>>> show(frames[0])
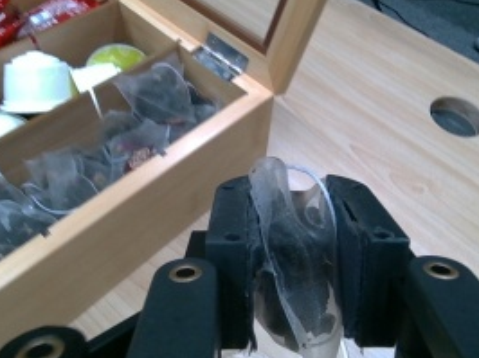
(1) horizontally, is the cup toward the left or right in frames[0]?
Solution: left
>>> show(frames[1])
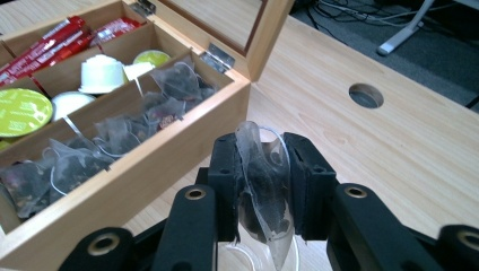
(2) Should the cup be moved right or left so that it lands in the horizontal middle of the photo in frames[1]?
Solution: right
